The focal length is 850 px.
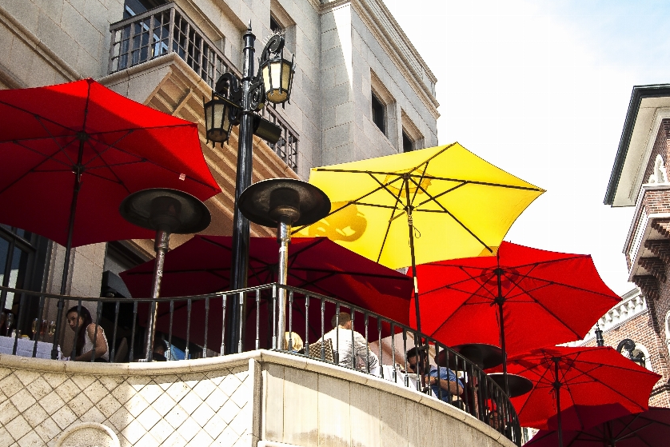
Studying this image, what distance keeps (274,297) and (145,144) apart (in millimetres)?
2896

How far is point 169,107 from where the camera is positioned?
504 inches

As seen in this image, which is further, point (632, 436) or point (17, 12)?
point (632, 436)

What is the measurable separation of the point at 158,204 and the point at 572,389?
29.0 ft

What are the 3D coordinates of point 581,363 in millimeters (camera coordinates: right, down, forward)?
(4247, 2410, 14722)

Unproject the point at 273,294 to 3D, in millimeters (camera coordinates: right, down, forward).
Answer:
(-639, 733, 8742)

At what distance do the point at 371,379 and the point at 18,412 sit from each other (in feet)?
11.0

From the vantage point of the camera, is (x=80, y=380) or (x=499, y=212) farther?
(x=499, y=212)

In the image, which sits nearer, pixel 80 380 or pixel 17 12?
pixel 80 380

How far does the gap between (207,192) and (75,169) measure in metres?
1.62

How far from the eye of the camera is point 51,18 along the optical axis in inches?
490

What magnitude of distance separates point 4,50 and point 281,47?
13.0ft

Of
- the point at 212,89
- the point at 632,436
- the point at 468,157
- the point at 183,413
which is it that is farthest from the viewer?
the point at 632,436

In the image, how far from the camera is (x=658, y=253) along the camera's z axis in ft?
81.3

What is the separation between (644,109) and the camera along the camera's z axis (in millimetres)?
25250

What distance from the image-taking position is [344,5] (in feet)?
69.4

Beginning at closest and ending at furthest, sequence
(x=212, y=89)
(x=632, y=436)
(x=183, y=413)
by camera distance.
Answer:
(x=183, y=413) → (x=212, y=89) → (x=632, y=436)

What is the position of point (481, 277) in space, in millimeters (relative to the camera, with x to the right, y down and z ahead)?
(2248, 821, 13066)

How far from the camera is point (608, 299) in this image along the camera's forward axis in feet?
42.8

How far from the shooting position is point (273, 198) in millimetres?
9081

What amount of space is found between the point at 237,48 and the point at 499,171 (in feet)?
25.5

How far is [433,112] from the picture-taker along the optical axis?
26.2m

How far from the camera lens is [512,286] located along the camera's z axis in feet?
43.4
